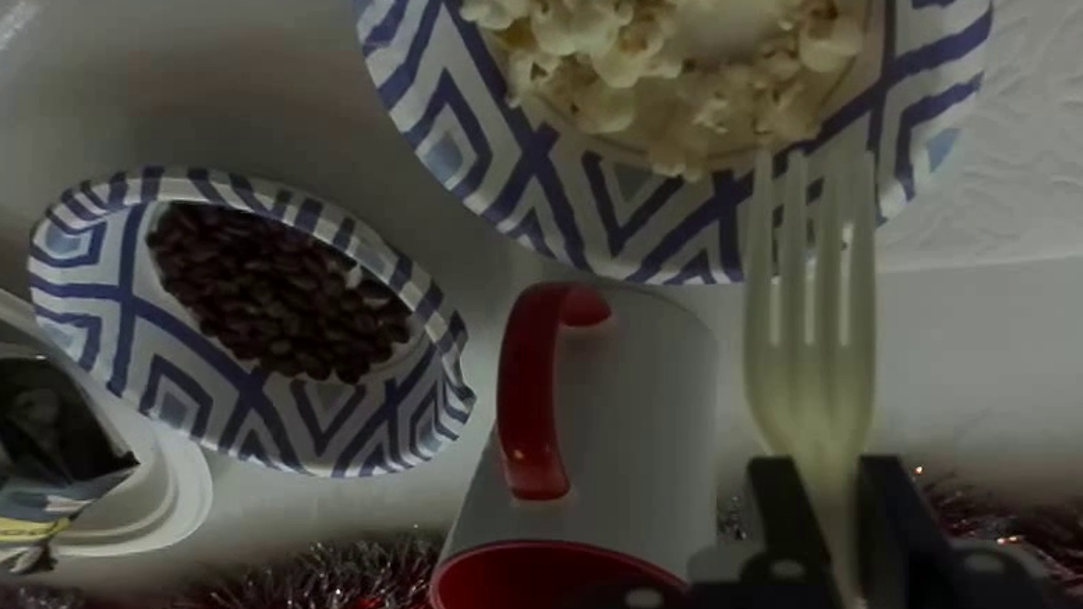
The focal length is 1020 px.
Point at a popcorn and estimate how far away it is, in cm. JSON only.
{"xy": [601, 20], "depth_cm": 25.3}
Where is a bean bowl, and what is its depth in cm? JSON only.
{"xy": [183, 375], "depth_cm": 38.9}
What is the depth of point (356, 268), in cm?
35.1
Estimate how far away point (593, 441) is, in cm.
29.8
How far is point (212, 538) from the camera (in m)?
0.531
